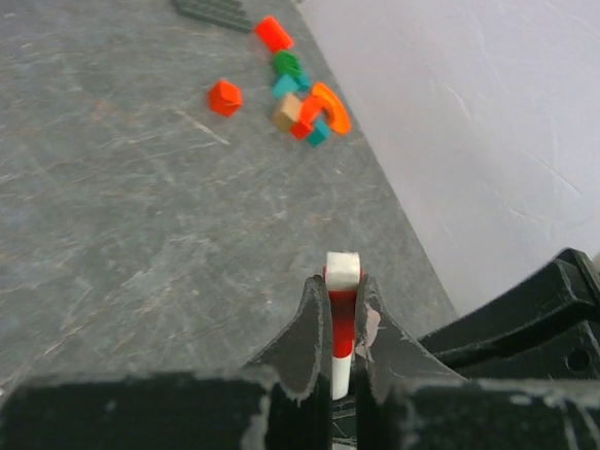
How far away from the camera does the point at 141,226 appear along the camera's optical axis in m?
0.371

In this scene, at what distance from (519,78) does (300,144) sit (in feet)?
1.168

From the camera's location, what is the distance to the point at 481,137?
68.9cm

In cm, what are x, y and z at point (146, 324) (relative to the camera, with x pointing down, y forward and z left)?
(7.2, 33.5, 11.0)

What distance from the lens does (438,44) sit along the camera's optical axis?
2.337ft

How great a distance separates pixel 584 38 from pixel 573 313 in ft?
2.020

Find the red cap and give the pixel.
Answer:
(344,319)

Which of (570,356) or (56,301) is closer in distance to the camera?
(570,356)

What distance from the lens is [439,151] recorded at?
0.731 meters

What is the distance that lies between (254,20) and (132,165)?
38.5 centimetres

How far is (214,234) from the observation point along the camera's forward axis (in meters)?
0.421

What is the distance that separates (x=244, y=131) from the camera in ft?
1.721

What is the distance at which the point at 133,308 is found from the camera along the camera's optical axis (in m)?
0.333

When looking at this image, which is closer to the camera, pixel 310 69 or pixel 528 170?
pixel 528 170

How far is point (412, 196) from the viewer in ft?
2.512

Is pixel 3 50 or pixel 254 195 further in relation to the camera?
pixel 254 195

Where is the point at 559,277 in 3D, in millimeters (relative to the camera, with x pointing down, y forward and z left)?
(19, 152, -95)

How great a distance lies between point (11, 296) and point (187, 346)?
11.9 cm
